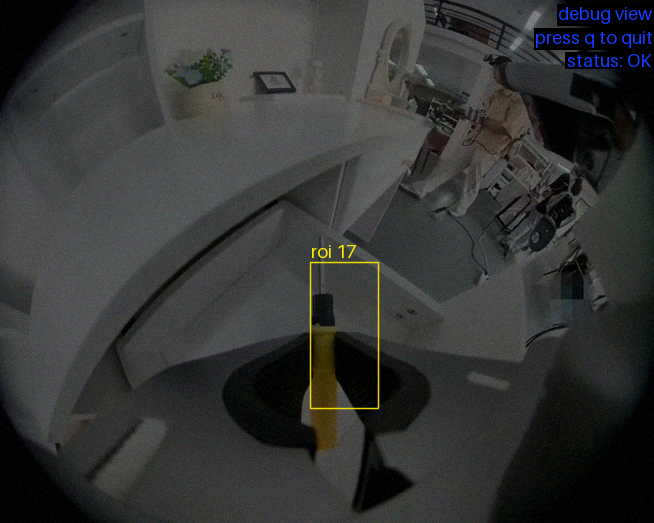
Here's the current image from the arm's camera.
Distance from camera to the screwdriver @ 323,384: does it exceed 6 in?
No
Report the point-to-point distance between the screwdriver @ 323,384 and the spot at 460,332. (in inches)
6.5
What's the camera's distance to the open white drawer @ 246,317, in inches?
8.6
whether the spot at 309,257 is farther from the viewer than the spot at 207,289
Yes
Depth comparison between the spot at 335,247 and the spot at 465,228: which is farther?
spot at 465,228
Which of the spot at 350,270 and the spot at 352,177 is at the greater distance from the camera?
spot at 350,270
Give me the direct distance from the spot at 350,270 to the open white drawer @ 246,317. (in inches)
7.1
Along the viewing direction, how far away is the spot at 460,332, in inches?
5.3
